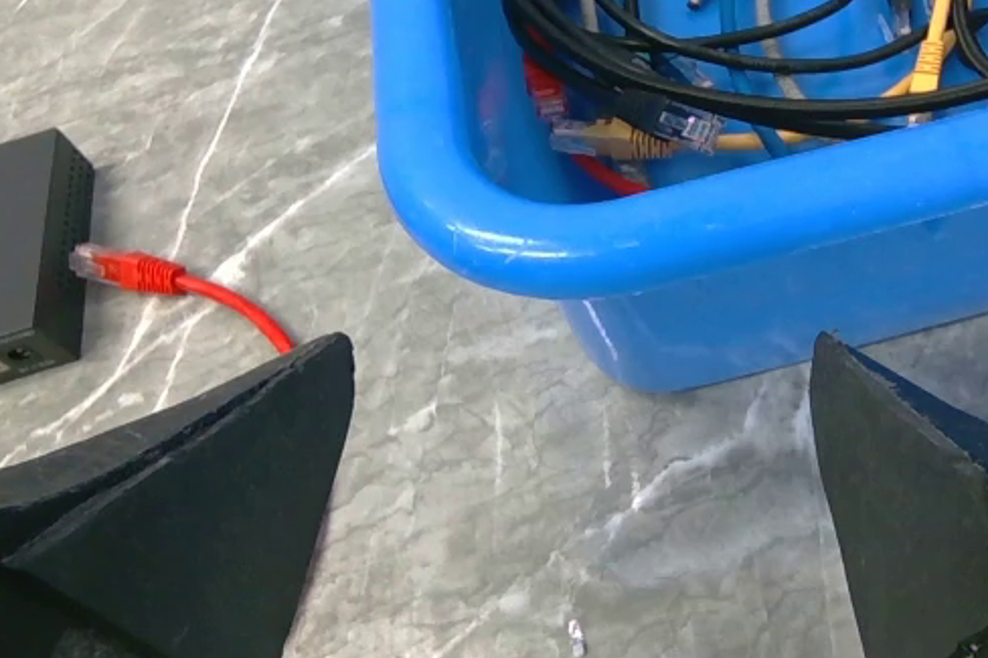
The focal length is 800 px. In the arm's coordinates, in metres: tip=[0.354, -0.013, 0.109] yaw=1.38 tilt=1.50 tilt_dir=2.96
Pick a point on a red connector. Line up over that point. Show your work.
Red connector: pixel (124, 268)
Where the gripper would land: (632, 526)
Gap right in the picture ≈ -0.186 m
Gap up in the picture ≈ 0.094 m
Picture right, in the arm's axes = (cos(yaw), sin(yaw)) = (cos(1.38), sin(1.38)) = (0.190, 0.982)
Picture up, in the arm's axes = (-sin(yaw), cos(yaw)) = (-0.982, 0.190)
Move = gap right · picture right + gap up · picture up = -0.186 · (0.190, 0.982) + 0.094 · (-0.982, 0.190) = (-0.128, -0.165) m
New position = tip + move = (0.354, -0.013) + (-0.128, -0.165) = (0.226, -0.178) m
Distance to move = √((-0.128)² + (-0.165)²) = 0.209 m
Lined up before moving (within 0.02 m)? 0.209 ≥ 0.02, so no
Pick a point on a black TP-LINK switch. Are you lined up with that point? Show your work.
Black TP-LINK switch: pixel (15, 197)
Where the gripper would land: (632, 526)
Gap right in the picture ≈ -0.231 m
Gap up in the picture ≈ 0.120 m
Picture right, in the arm's axes = (cos(yaw), sin(yaw)) = (cos(1.38), sin(1.38)) = (0.190, 0.982)
Picture up, in the arm's axes = (-sin(yaw), cos(yaw)) = (-0.982, 0.190)
Move = gap right · picture right + gap up · picture up = -0.231 · (0.190, 0.982) + 0.120 · (-0.982, 0.190) = (-0.162, -0.204) m
New position = tip + move = (0.354, -0.013) + (-0.162, -0.204) = (0.192, -0.217) m
Distance to move = √((-0.162)² + (-0.204)²) = 0.260 m
Lined up (within 0.02 m)? 0.260 ≥ 0.02, so no
